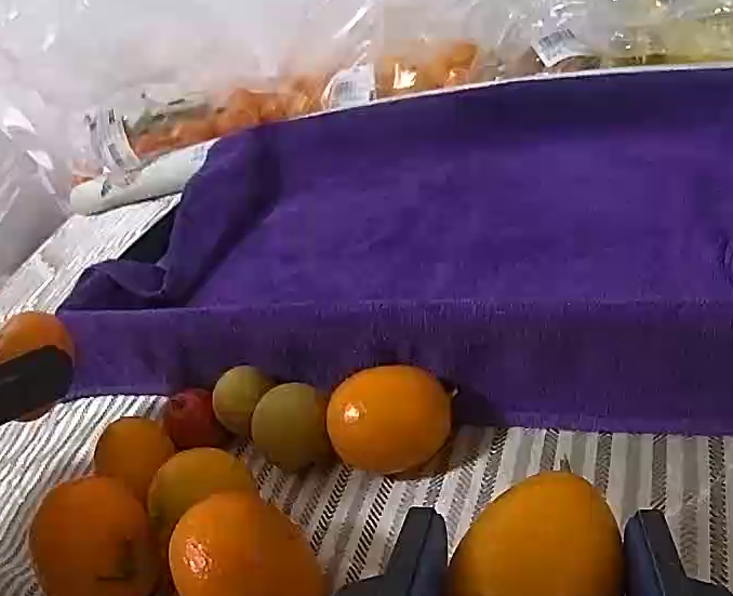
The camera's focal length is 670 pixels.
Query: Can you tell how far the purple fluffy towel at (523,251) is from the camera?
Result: 262 millimetres
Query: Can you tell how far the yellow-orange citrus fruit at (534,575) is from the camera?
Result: 92 millimetres
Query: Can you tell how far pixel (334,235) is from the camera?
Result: 334 millimetres
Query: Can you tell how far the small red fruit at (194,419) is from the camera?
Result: 230 millimetres
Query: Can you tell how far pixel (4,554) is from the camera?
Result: 232 millimetres
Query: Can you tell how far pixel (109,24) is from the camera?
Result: 440 millimetres
